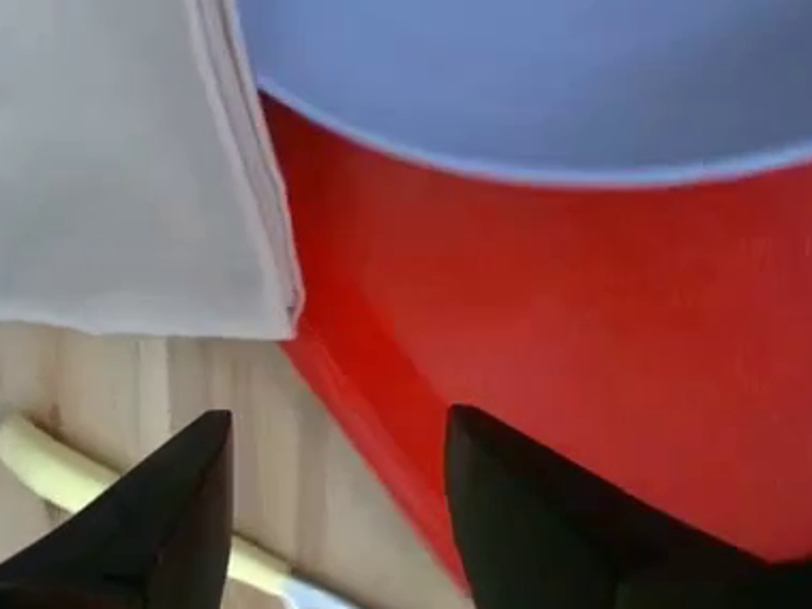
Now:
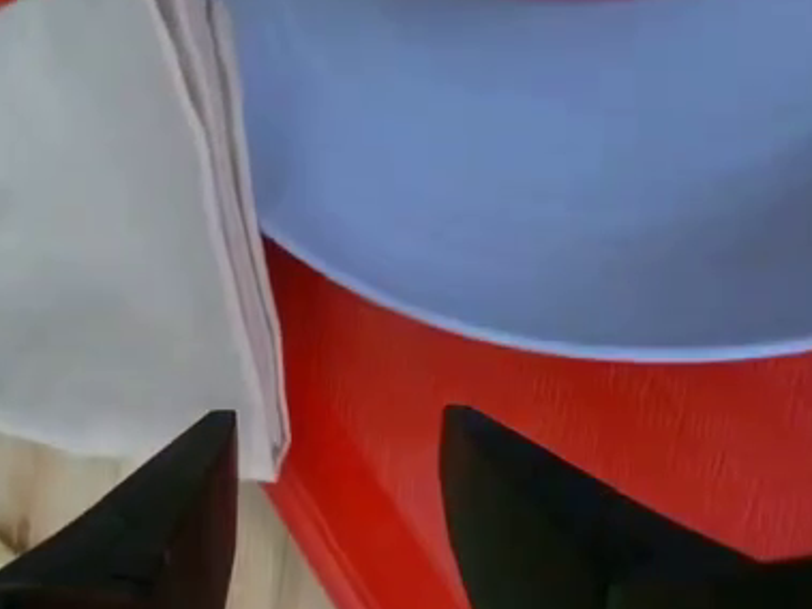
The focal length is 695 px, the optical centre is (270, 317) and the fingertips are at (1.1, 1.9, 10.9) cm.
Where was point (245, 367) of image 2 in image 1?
[253, 236]
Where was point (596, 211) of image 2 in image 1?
[599, 35]
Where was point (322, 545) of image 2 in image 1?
[344, 402]
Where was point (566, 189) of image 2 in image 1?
[568, 15]
